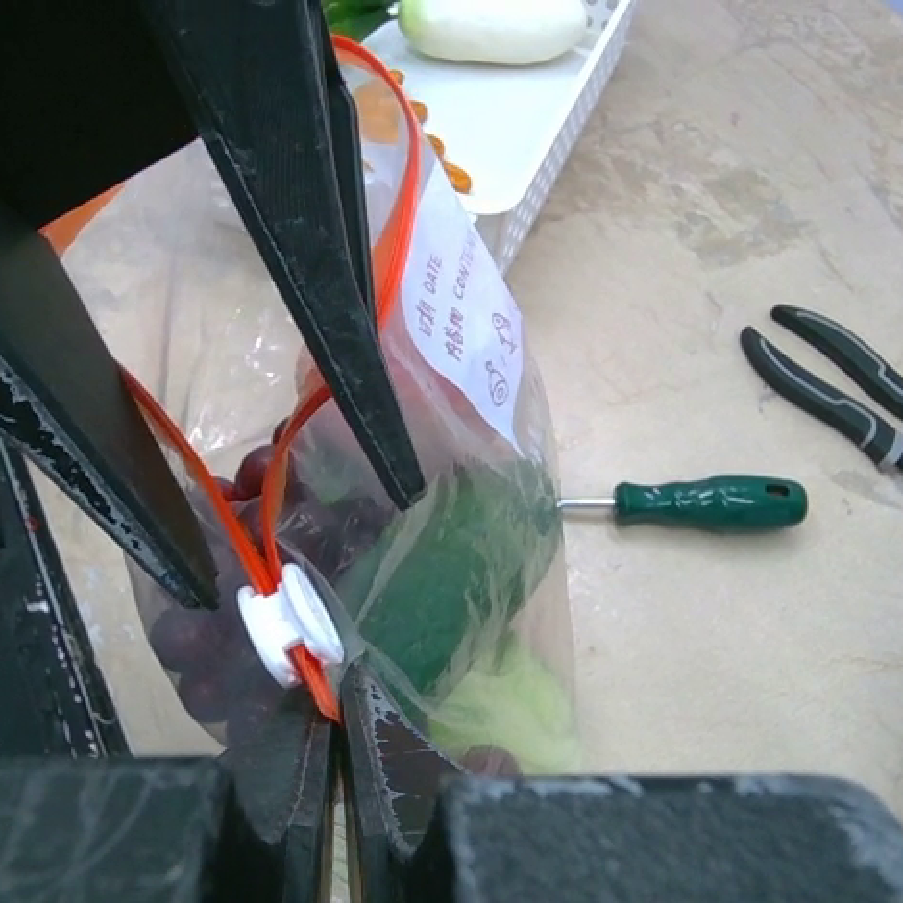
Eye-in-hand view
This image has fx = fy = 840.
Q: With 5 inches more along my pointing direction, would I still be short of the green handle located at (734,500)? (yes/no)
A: Yes.
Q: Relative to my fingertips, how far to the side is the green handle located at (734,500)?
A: It's 18.5 centimetres right.
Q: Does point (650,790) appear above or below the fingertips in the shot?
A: Point (650,790) appears below the fingertips in the shot.
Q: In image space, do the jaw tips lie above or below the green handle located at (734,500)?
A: In the picture, the jaw tips are below the green handle located at (734,500).
